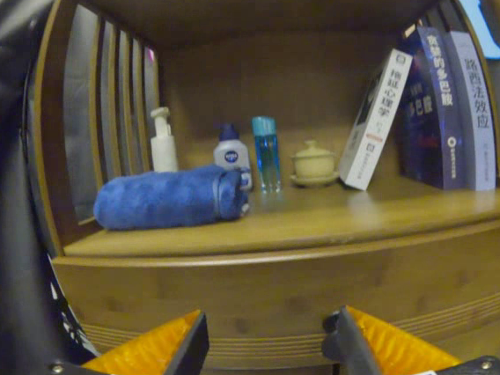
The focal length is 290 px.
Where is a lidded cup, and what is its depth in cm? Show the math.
Pixel: (313, 163)
Opposite edges: (292, 163), (336, 163)
Apparent span = 336 − 292 = 44 px
Real span ≈ 7.3 cm
Distance = focal length × real span / apparent span = 290 × 7.3 / 44 = 48.1 cm
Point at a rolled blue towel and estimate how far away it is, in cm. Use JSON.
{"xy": [171, 199], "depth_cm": 28.1}
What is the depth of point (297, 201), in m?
0.38
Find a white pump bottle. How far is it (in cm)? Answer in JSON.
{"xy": [162, 143], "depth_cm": 45.8}
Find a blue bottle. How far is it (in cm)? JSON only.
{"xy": [266, 153], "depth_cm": 48.0}
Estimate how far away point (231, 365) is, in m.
0.23
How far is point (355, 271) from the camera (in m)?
0.22
